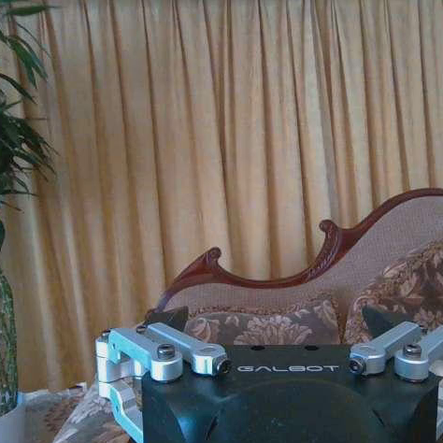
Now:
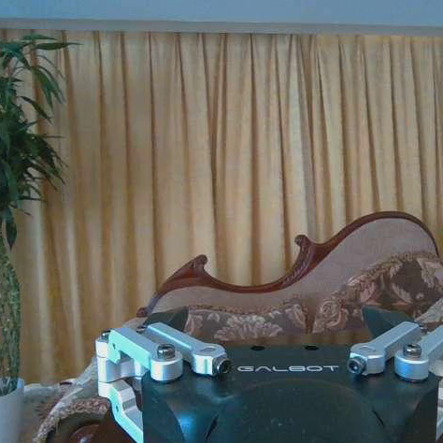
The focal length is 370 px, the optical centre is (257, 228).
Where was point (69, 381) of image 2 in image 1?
[79, 385]
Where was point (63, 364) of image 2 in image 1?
[70, 370]
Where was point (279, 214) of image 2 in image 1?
[298, 196]
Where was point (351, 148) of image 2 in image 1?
[376, 117]
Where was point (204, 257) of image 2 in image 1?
[217, 250]
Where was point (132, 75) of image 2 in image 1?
[125, 45]
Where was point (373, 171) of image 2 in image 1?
[401, 143]
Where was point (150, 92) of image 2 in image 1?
[147, 64]
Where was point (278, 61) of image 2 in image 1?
[290, 21]
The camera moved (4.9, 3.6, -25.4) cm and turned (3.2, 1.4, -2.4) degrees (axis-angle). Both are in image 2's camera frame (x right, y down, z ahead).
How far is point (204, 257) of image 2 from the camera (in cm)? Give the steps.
In image 1: (217, 250)
Lens distortion: small
With the camera's turn undone = (217, 250) rotated by (-3.2, -1.4, 2.4) degrees = (206, 269)
Shift in y = 269 − 257 = 12 px
Pixels from centre = 269 − 228 = 41 px
Depth = (focal length × move down − pixels from centre × move ahead) / shift = (370 × 3.6 − 41 × (-25.4)) / 12 = (1332 − (-1041.4)) / 12 = 2373.4 / 12 = 197.8 cm
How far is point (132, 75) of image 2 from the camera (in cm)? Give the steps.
In image 1: (125, 45)
Lens distortion: small
With the camera's turn undone = (125, 45) rotated by (-3.2, -1.4, 2.4) degrees = (126, 63)
Shift in y = 63 − 75 = -12 px
Pixels from centre = 63 − 228 = -165 px
Depth = (focal length × move down − pixels from centre × move ahead) / shift = (370 × 3.6 − (-165) × (-25.4)) / (-12) = (1332 − 4191) / (-12) = -2859 / (-12) = 238.2 cm
